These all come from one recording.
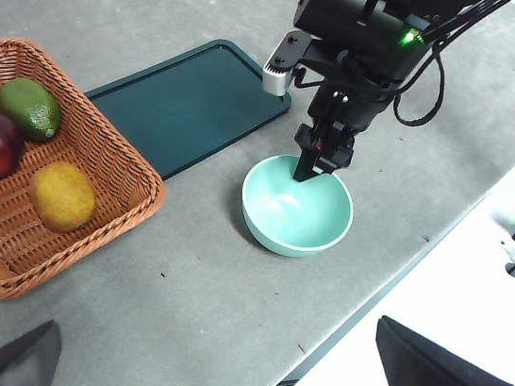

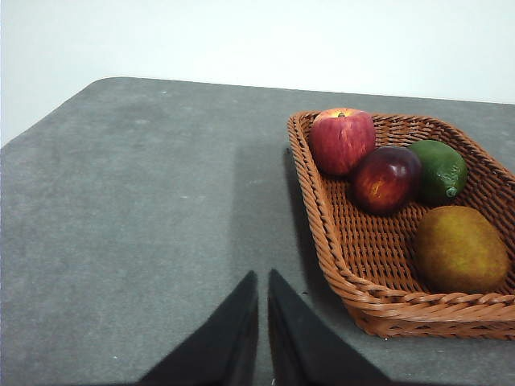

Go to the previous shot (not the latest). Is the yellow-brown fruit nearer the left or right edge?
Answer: Left
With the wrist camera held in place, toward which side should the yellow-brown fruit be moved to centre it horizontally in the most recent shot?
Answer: Left
